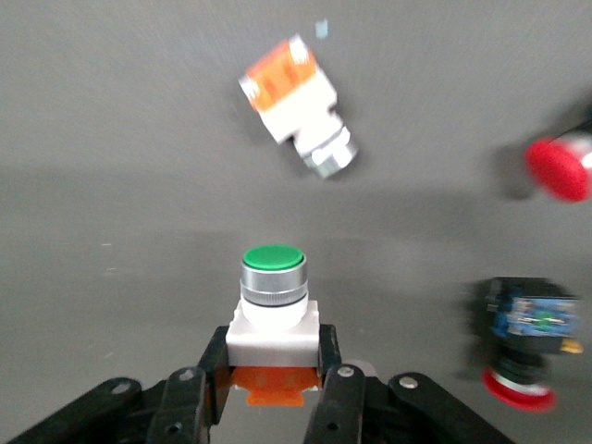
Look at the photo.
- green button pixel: (273, 277)
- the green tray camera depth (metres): no green tray in this image
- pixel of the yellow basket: not in frame
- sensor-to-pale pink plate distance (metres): no pale pink plate visible
